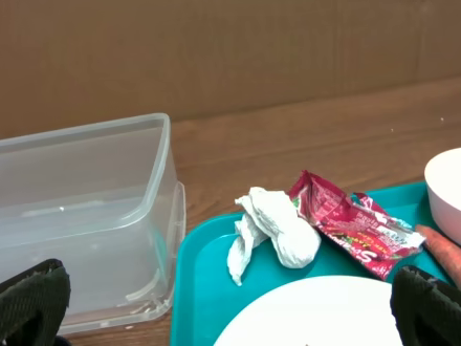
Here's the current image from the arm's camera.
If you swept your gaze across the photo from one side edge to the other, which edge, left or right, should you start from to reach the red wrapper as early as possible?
right
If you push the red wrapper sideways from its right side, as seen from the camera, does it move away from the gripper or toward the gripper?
toward the gripper
